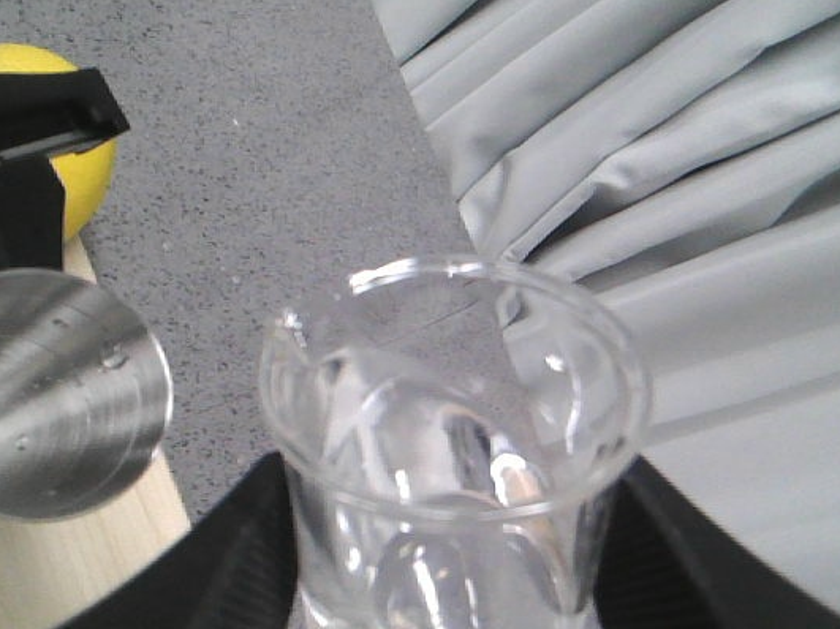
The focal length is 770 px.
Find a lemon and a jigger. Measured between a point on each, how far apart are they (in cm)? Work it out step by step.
Lemon: at (84, 171), depth ≈ 27.8 cm
Jigger: at (57, 369), depth ≈ 14.4 cm
Difference across the image ≈ 8.3 cm
Depth difference = 27.8 − 14.4 = 13.4 cm
Distance = √(difference across the image² + depth difference²) = √(8.3² + 13.4²) = 15.8 cm
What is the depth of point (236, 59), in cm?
47.8
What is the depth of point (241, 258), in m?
0.427
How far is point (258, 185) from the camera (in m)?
0.456
